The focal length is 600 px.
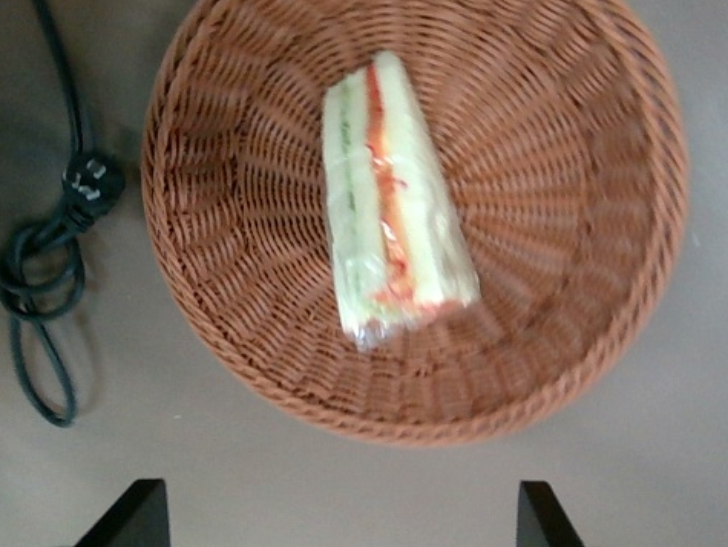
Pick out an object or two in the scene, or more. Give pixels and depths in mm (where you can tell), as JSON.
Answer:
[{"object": "sandwich", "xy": [391, 204], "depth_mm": 277}, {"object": "black cable", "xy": [43, 275]}, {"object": "basket", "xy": [587, 320], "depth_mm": 333}]

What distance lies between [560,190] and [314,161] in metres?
0.146

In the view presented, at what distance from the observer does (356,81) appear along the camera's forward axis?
328 millimetres

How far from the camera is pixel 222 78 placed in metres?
0.342

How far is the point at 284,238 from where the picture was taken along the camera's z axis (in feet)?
1.263

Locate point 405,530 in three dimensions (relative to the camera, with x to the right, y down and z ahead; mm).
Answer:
(33, 202, 457)

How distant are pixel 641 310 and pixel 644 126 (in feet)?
0.312

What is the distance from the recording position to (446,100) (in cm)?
33.8

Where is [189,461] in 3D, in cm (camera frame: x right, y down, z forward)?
(-13.9, 15.1, 47.5)

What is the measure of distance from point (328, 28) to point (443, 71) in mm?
69

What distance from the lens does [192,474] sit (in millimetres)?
479

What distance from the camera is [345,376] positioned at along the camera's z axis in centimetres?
38.9

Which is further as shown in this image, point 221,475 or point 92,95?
point 221,475

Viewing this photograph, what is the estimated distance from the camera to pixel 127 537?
0.125 meters

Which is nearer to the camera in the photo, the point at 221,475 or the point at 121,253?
the point at 121,253

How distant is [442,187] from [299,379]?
0.161 meters

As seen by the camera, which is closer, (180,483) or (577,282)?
(577,282)

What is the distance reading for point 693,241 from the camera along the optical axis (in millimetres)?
348
